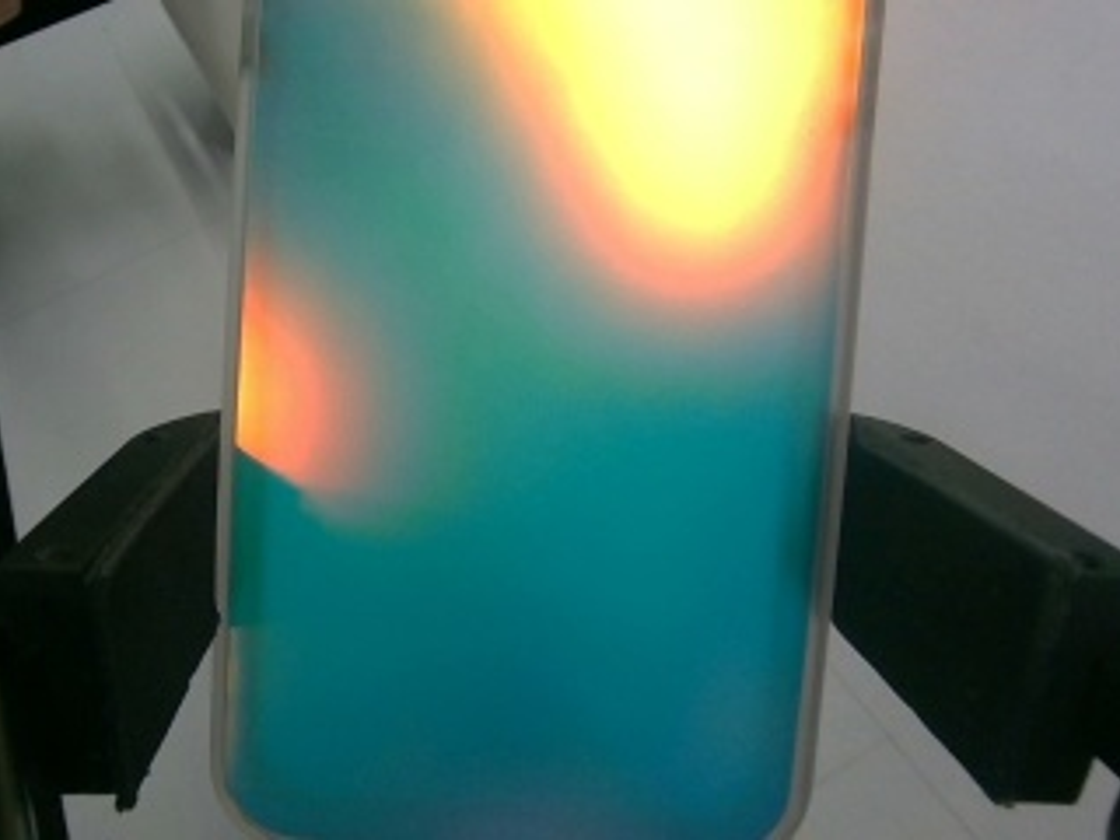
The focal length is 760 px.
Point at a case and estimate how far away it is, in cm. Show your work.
Location: (551, 435)
Edge pixels: (228, 403), (840, 432)
Apparent size = sqrt((840 - 228)^2 + (432 - 403)^2) = 613 px
Physical size ≈ 6.4 cm
Distance = focal length * physical size / apparent size = 760 * 6.4 / 613 = 7.9 cm
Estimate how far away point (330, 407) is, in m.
0.078
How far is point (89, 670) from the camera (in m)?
0.061
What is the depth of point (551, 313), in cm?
7.7
